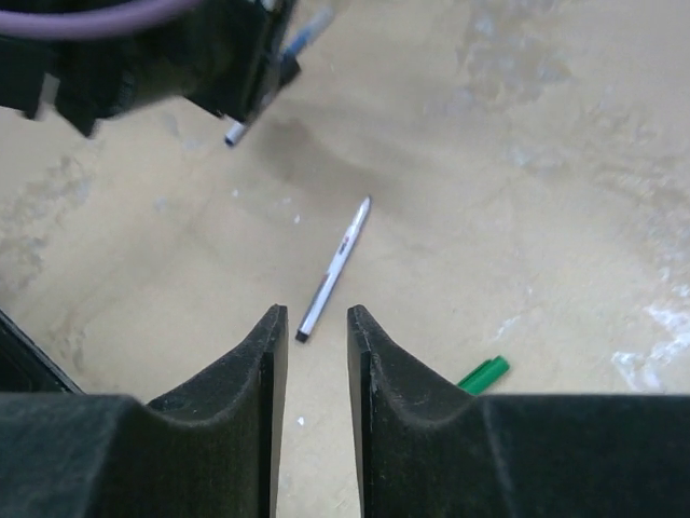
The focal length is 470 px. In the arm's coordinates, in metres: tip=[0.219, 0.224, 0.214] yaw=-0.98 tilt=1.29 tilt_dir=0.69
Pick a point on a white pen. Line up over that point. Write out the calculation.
White pen: at (353, 231)
Going straight down, the gripper lands at: (415, 388)
Error right in the image ≈ -0.039 m
Error up in the image ≈ 0.124 m
Image right, in the arm's axes = (cos(yaw), sin(yaw)) = (cos(-0.98), sin(-0.98)) = (0.557, -0.830)
Image up, in the arm's axes = (-sin(yaw), cos(yaw)) = (0.830, 0.557)
Move = error right × image right + error up × image up = -0.039 × (0.557, -0.830) + 0.124 × (0.830, 0.557) = (0.081, 0.101) m
Target = tip + move = (0.219, 0.224) + (0.081, 0.101) = (0.300, 0.325) m
Distance to move = √(0.081² + 0.101²) = 0.129 m
Already lined up (within 0.02 m)? 0.129 ≥ 0.02, so no
